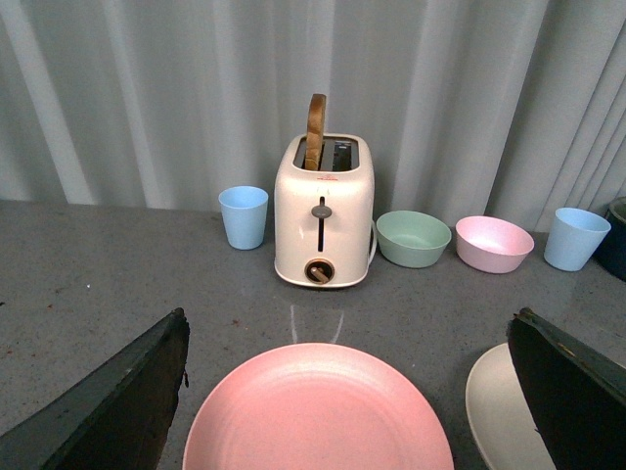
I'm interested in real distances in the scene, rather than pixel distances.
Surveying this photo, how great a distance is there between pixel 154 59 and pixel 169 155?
0.16 m

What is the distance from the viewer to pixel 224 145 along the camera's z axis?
0.68 metres

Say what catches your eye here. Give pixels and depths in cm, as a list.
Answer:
- pink plate (318, 412): 40.1 cm

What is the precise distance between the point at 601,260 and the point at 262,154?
601mm

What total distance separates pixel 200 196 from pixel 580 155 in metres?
0.68

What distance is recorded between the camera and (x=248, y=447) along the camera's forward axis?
365 millimetres

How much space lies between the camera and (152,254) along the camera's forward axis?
0.64m

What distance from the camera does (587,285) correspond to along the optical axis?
596 millimetres

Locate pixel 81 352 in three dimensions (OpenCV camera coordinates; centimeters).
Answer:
(-27.1, 13.0, 45.3)

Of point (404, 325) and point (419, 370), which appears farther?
point (404, 325)

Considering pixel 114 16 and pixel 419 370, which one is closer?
pixel 419 370

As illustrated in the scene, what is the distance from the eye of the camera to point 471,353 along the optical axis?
472 millimetres

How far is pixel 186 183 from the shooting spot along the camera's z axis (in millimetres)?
756

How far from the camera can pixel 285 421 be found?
0.39 metres

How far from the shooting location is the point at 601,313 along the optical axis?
1.771ft

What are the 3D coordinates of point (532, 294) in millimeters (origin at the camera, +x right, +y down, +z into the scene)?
(325, 79, 574)

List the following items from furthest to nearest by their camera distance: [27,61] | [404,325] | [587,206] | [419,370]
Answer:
[587,206]
[27,61]
[404,325]
[419,370]

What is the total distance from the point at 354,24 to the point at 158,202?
1.555 feet
